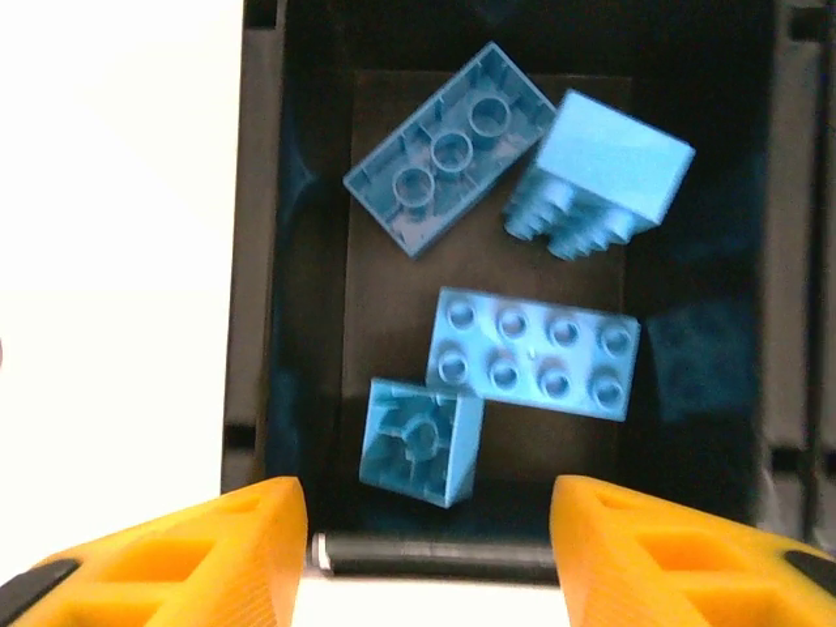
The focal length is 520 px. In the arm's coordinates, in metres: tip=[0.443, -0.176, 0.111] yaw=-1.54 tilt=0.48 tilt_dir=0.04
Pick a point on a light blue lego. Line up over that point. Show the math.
Light blue lego: at (422, 431)
Spot straight below the gripper: (428, 432)
Offset right in the image ~ -0.002 m
Offset up in the image ~ -0.001 m
Image right, in the arm's axes = (cos(yaw), sin(yaw)) = (cos(-1.54), sin(-1.54)) = (0.031, -1.000)
Image up, in the arm's axes = (-sin(yaw), cos(yaw)) = (1.000, 0.031)
Move = offset right * image right + offset up * image up = -0.002 * (0.031, -1.000) + (-0.001) * (1.000, 0.031) = (-0.001, 0.002) m
New position = tip + move = (0.443, -0.176) + (-0.001, 0.002) = (0.442, -0.174) m
Length of the move = sqrt((-0.001)**2 + 0.002**2) = 0.002 m
Lined up to begin with (within 0.02 m)? 0.002 < 0.02, so yes
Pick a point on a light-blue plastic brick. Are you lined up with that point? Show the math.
Light-blue plastic brick: at (439, 162)
Spot straight below the gripper: (428, 432)
Offset right in the image ~ 0.005 m
Offset up in the image ~ 0.086 m
Image right, in the arm's axes = (cos(yaw), sin(yaw)) = (cos(-1.54), sin(-1.54)) = (0.031, -1.000)
Image up, in the arm's axes = (-sin(yaw), cos(yaw)) = (1.000, 0.031)
Move = offset right * image right + offset up * image up = 0.005 * (0.031, -1.000) + 0.086 * (1.000, 0.031) = (0.086, -0.002) m
New position = tip + move = (0.443, -0.176) + (0.086, -0.002) = (0.529, -0.178) m
Length of the move = sqrt(0.086**2 + (-0.002)**2) = 0.086 m
Lined up (within 0.02 m)? 0.086 >= 0.02, so no
